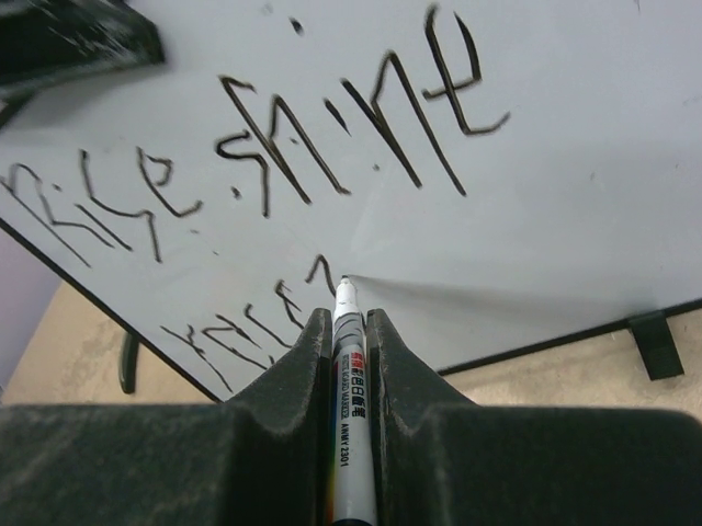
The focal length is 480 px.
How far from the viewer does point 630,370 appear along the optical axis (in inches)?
8.21

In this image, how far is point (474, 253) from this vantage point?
189 mm

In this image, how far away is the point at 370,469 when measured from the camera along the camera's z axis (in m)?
0.084

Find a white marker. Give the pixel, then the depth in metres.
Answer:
(348, 373), 0.113 metres

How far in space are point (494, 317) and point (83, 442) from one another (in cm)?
19.4

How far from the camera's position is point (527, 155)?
0.159 m

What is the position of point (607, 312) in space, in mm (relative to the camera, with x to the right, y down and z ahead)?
(108, 21, 197)

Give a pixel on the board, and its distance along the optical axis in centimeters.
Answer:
(596, 164), 15.8 centimeters

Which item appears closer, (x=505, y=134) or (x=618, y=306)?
(x=505, y=134)

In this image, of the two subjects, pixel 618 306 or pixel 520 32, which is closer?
pixel 520 32

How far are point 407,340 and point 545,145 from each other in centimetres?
11.1

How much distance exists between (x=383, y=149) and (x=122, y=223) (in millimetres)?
119

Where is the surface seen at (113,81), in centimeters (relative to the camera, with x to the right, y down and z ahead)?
(-8.2, -6.3, 16.5)

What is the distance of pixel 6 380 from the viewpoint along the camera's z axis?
2.112 ft

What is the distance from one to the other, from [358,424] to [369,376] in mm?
18

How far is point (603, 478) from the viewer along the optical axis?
0.099ft

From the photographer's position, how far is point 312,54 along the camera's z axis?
14.9 cm

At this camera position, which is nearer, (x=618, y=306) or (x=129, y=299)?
(x=618, y=306)

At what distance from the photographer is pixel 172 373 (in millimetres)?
409
